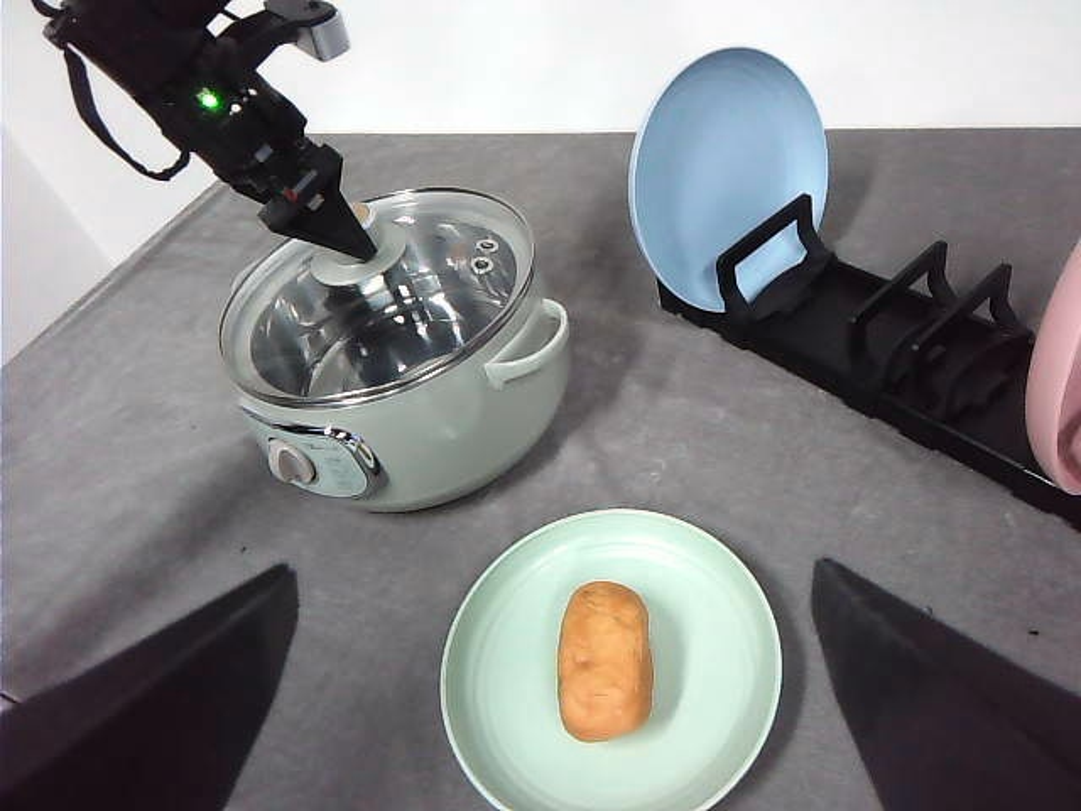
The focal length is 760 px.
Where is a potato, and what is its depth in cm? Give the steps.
Pixel: (607, 661)
Opposite edges: (605, 582), (605, 740)
Size in the image = 740 - 582 = 158 px
Real size: about 8.7 cm
Depth = focal length * real size / size in the image = 760 * 8.7 / 158 = 41.8 cm
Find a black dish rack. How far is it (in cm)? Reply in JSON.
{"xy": [879, 347], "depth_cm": 57.6}
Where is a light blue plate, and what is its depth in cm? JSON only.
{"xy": [730, 161], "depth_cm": 62.9}
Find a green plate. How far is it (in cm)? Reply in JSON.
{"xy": [509, 693], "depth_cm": 46.2}
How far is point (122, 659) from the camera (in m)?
0.092
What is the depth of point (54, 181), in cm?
148.6
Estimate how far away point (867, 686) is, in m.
0.106
